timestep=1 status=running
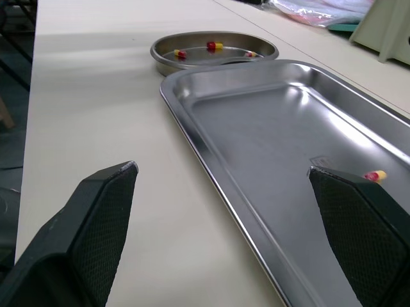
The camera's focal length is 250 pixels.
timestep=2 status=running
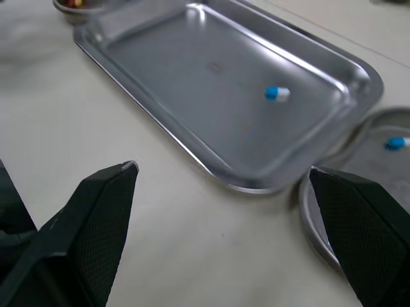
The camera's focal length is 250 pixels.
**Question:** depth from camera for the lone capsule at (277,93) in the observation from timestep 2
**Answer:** roughly 25.5cm

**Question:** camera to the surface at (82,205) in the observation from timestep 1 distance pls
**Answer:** roughly 6.5cm

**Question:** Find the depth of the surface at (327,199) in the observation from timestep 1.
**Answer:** roughly 8.8cm

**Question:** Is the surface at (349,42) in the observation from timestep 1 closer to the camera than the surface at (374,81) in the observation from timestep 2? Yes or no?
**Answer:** no

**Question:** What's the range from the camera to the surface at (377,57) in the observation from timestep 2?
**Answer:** roughly 29.7cm

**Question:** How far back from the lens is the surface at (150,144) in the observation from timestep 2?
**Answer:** roughly 22.4cm

